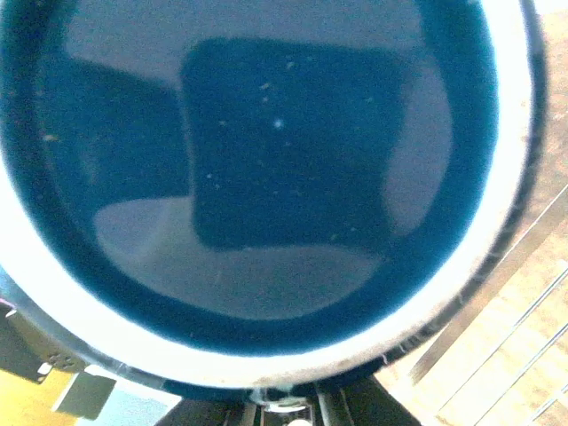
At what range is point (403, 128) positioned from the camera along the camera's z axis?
7.1cm

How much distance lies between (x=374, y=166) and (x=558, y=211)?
1.202 feet

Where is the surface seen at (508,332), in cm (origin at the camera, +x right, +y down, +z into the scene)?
(21.3, 11.2, 32.1)

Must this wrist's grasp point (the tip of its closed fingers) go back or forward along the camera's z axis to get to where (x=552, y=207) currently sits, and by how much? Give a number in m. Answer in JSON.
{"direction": "forward", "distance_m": 0.250}

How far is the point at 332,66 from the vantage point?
0.068 m

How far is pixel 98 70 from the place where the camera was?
2.67 inches

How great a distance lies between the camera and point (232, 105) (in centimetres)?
6.9

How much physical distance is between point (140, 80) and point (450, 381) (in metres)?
0.402

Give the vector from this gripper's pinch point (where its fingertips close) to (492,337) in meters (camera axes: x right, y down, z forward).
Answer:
(0.203, 0.087, 0.240)

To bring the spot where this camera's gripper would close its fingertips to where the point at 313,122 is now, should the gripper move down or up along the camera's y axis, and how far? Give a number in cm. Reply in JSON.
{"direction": "up", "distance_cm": 5.3}

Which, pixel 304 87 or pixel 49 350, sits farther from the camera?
pixel 49 350

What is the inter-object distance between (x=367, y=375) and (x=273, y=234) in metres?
0.032

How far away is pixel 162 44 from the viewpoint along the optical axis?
2.62 inches

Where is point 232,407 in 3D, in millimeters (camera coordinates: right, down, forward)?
(-8, 30, 52)

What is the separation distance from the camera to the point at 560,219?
331 millimetres

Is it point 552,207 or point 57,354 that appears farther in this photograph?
point 57,354

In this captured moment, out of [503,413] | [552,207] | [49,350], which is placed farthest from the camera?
[49,350]

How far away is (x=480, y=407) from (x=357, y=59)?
35.8 centimetres

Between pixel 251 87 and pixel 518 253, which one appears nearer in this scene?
pixel 251 87

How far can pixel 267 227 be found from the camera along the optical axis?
7.3cm

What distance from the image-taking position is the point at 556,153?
1.228 ft

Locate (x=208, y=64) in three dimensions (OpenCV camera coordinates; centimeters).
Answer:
(-1.5, -2.9, 6.8)

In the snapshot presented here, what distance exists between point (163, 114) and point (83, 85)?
0.055 feet

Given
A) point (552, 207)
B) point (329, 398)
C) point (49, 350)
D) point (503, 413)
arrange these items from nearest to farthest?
point (329, 398) < point (503, 413) < point (552, 207) < point (49, 350)

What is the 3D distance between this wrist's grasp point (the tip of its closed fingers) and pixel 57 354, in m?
0.487

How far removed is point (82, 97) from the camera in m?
0.069

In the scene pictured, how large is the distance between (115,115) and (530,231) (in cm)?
40.9
